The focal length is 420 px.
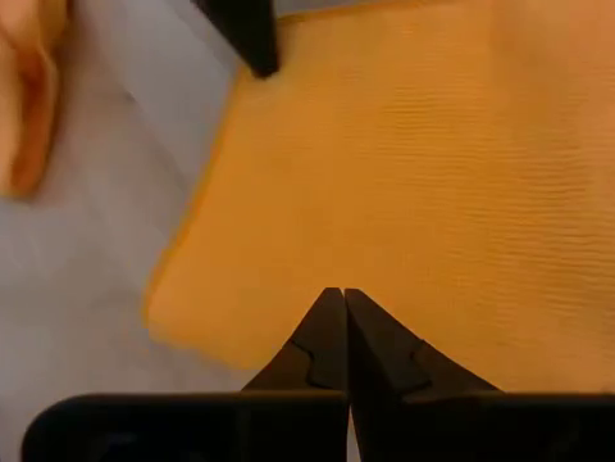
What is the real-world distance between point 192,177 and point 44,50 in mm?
137

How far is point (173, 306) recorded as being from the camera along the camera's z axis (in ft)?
0.55

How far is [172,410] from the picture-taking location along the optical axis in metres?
0.04

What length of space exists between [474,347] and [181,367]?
0.11 metres

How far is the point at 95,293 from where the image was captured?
0.619 feet

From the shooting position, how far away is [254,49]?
6.68 inches

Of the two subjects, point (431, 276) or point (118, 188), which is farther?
point (118, 188)

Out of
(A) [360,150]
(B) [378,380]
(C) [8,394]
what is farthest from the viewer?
(C) [8,394]

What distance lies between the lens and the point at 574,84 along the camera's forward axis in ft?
0.42

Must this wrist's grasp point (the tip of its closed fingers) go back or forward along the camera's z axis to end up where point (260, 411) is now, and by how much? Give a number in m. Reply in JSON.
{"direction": "back", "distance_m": 0.074}

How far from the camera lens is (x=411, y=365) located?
6.6cm

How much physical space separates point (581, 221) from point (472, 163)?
3.5 cm

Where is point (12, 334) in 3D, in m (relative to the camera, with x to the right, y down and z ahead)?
(-0.146, 0.051, 0.204)

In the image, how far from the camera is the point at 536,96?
131 millimetres

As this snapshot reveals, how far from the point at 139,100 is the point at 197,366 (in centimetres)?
13.8

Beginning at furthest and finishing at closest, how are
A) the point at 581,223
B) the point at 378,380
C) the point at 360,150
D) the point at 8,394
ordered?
the point at 8,394 > the point at 360,150 > the point at 581,223 > the point at 378,380

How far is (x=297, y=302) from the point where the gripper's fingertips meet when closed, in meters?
0.04

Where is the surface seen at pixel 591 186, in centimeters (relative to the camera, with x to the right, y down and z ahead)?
(8.1, -1.3, 11.6)

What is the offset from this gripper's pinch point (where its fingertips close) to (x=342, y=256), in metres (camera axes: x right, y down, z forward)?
(0.000, -0.010, 0.034)

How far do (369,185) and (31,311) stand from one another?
0.18 meters

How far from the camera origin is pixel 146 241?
18.4 cm

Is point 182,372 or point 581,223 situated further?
point 182,372

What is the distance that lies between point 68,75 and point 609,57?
0.868 feet

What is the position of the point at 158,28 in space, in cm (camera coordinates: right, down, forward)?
(-8.0, -10.8, 22.2)

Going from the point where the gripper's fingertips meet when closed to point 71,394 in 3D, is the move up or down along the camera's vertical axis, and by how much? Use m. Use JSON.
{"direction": "down", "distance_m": 0.052}

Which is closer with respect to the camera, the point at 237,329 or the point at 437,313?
the point at 437,313

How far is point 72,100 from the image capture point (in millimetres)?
236
